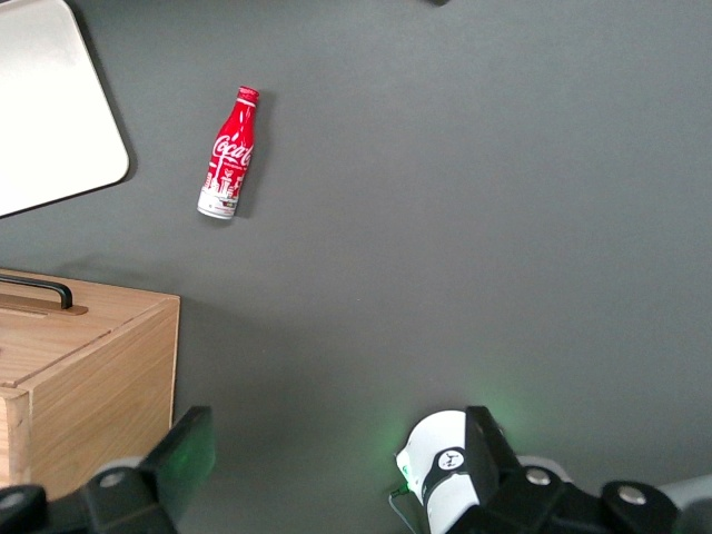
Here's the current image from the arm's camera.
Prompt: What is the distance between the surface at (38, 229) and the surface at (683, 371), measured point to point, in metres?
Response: Somewhere around 1.066 m.

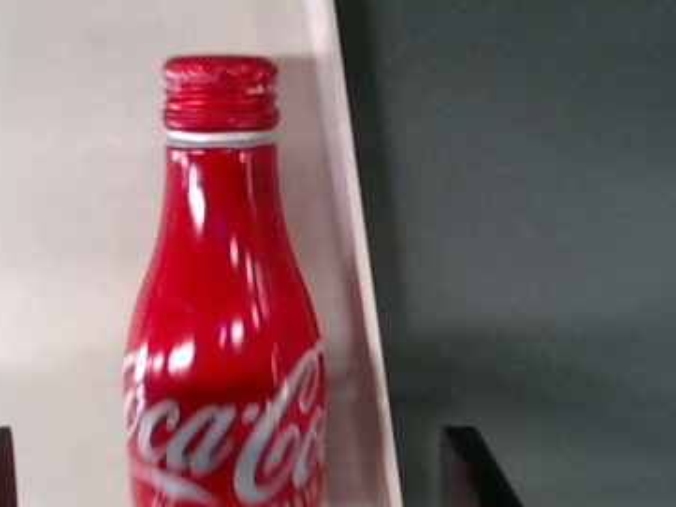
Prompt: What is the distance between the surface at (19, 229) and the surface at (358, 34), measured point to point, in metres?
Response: Somewhere around 0.123 m.

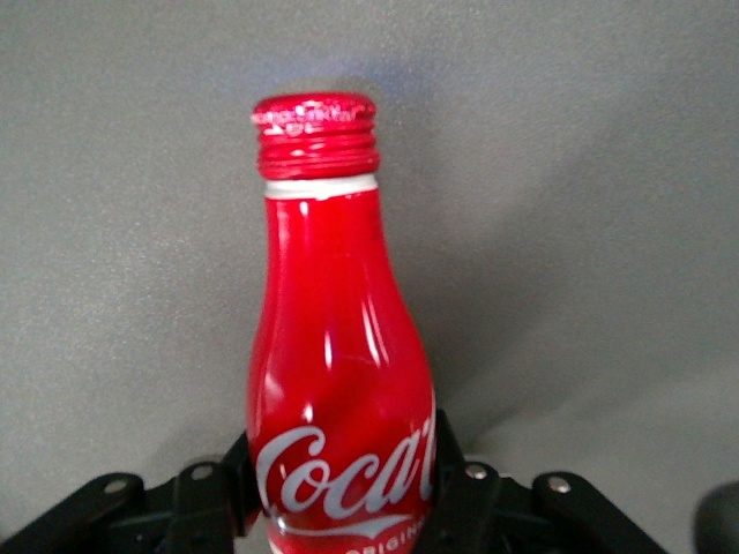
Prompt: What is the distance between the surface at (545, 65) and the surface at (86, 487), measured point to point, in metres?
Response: Somewhere around 0.152 m.

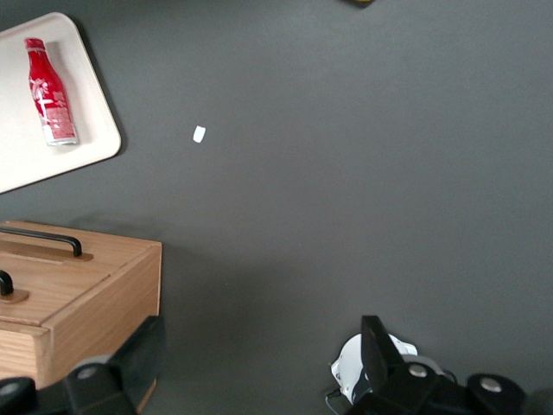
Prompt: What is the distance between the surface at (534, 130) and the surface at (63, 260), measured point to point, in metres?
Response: Somewhere around 0.845 m.

